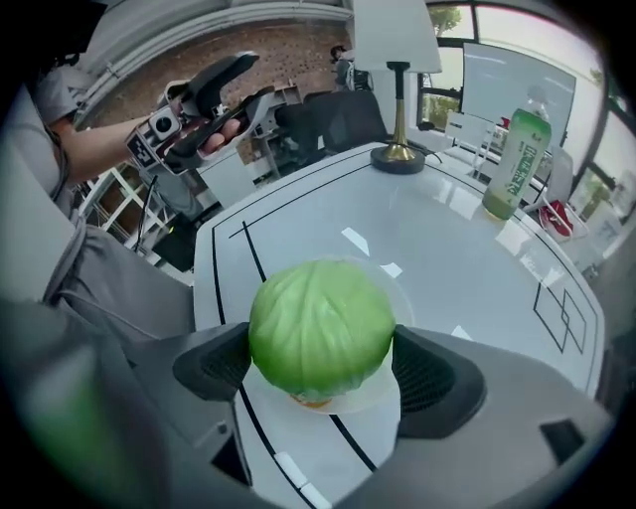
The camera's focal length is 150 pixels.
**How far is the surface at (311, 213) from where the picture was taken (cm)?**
24.5 cm

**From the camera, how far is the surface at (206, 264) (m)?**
0.230 m

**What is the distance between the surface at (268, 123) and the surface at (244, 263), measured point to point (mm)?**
2507 mm

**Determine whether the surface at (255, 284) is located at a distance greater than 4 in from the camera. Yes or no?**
yes

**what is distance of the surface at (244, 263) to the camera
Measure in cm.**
21.1 cm

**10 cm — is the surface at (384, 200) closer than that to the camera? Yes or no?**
no

